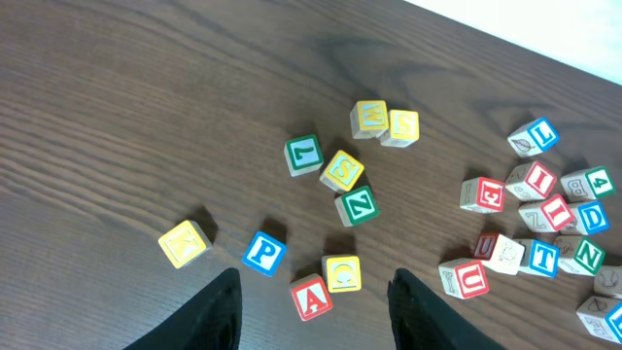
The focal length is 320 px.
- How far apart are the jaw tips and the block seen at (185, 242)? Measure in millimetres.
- About 205 mm straight-line.
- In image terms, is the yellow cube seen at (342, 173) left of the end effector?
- Nope
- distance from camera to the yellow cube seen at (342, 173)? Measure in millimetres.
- 300 mm, roughly.
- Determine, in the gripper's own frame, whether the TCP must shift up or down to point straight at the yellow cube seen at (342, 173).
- Go down.
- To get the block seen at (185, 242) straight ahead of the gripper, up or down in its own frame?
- Move the gripper down.
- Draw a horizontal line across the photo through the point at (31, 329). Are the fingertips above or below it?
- The fingertips appear above the point at (31, 329) in the photo.
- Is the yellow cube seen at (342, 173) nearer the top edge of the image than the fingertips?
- Yep.
